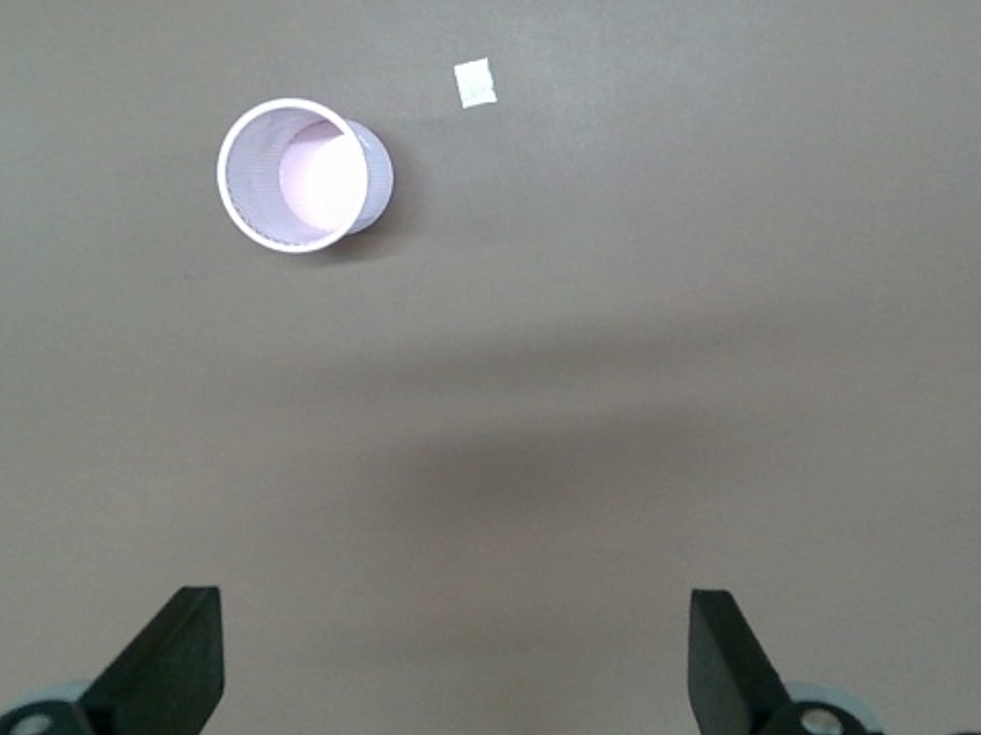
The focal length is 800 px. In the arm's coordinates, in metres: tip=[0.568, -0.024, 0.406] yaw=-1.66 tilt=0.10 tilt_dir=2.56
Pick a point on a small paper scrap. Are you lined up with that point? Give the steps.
Small paper scrap: pixel (472, 74)
Going straight down, the gripper lands at: (522, 290)
Offset right in the picture ≈ -0.032 m
Offset up in the picture ≈ 0.152 m
Picture right, in the arm's axes = (cos(yaw), sin(yaw)) = (cos(-1.66), sin(-1.66)) = (-0.089, -0.996)
Picture up, in the arm's axes = (-sin(yaw), cos(yaw)) = (0.996, -0.089)
Move = offset right × picture right + offset up × picture up = -0.032 × (-0.089, -0.996) + 0.152 × (0.996, -0.089) = (0.154, 0.018) m
Target = tip + move = (0.568, -0.024) + (0.154, 0.018) = (0.722, -0.006) m
Length of the move = √(0.154² + 0.018²) = 0.155 m
Lined up (within 0.02 m)? 0.155 ≥ 0.02, so no
